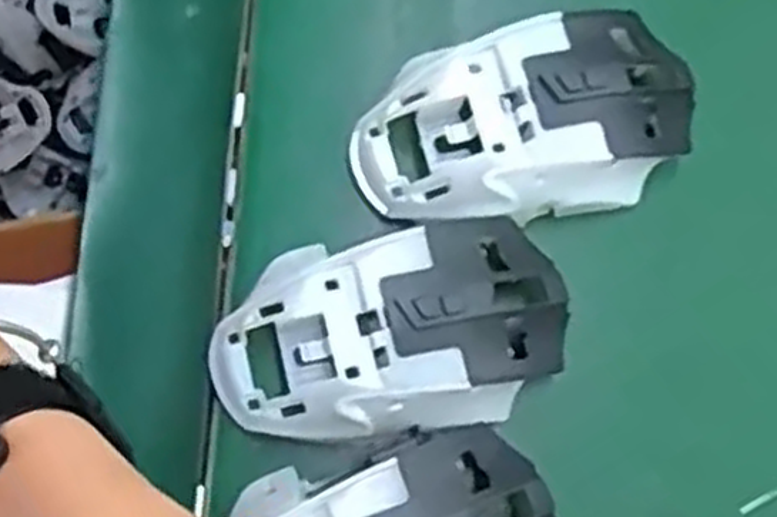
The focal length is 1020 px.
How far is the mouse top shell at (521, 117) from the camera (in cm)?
35.0
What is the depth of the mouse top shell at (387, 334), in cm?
33.3
